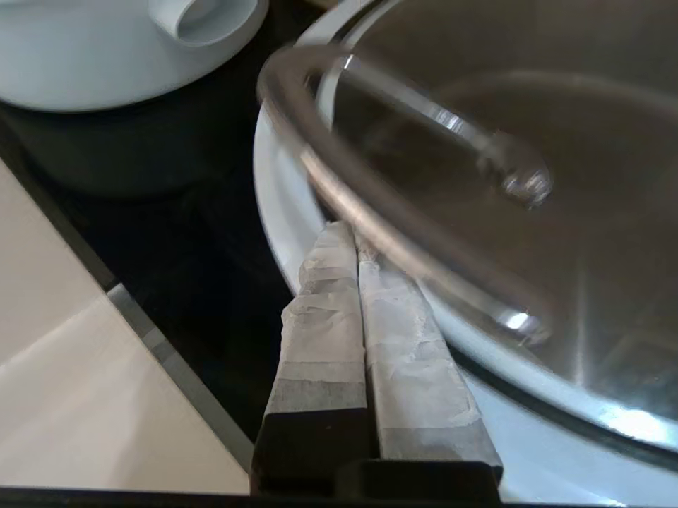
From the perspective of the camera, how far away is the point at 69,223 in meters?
0.33

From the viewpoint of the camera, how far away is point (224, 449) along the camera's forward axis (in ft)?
0.76

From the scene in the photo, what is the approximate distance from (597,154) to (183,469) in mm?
326

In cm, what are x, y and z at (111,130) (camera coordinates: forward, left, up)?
(39.3, 20.3, 11.0)

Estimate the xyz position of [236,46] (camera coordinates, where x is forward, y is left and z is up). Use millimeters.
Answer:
(428, 99, 199)

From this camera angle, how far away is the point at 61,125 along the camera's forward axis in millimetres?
396

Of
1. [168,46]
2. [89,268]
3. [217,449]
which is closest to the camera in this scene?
[217,449]

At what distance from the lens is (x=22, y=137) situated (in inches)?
15.20

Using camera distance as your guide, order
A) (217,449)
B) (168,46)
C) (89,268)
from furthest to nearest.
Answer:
(168,46) > (89,268) > (217,449)

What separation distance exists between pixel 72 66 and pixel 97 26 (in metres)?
0.04

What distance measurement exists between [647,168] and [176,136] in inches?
14.18

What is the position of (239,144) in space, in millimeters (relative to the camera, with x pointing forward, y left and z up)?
(381, 85, 92)

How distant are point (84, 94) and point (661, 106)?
1.473 feet

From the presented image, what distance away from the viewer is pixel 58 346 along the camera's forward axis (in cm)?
26.7

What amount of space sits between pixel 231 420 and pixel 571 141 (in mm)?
288

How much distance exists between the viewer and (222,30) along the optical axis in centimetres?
37.4

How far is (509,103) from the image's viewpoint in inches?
12.73

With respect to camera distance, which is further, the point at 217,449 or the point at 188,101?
the point at 188,101

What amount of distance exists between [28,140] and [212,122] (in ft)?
0.53

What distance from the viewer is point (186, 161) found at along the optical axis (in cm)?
36.8

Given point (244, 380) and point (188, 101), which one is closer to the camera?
point (244, 380)

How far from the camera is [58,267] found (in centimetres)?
30.2

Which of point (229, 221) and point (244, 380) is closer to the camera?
point (244, 380)
